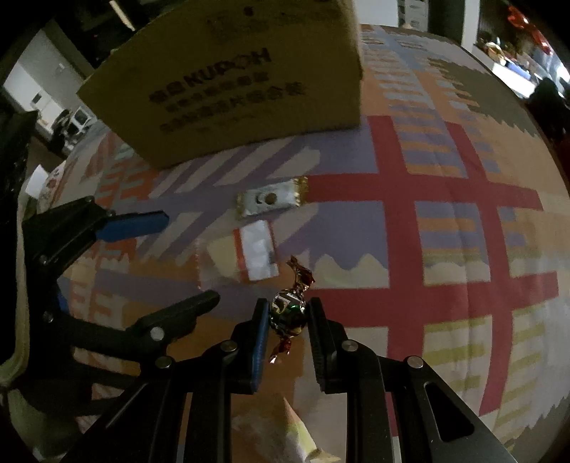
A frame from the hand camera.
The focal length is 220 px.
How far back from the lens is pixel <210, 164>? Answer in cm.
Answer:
20.3 cm
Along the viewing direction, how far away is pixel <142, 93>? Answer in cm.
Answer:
11.6 cm
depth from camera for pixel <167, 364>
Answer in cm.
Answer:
6.1 cm
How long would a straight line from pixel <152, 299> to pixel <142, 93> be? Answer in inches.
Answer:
7.1 in
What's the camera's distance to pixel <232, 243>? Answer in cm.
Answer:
15.6 cm
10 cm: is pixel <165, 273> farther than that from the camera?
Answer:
yes
